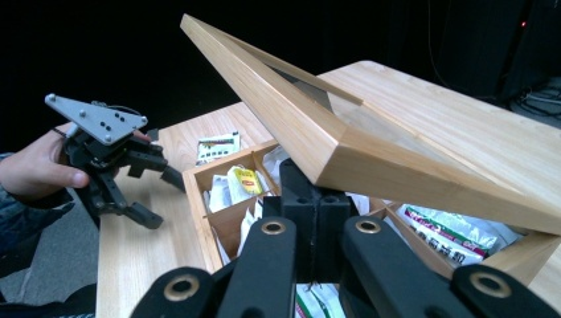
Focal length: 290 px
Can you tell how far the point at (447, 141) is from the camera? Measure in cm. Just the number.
40.2
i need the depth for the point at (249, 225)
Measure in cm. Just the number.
24.1
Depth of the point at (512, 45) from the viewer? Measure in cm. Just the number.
133.9
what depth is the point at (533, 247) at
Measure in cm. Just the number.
18.6
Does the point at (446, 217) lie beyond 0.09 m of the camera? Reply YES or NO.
YES
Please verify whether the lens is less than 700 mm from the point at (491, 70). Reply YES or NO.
NO
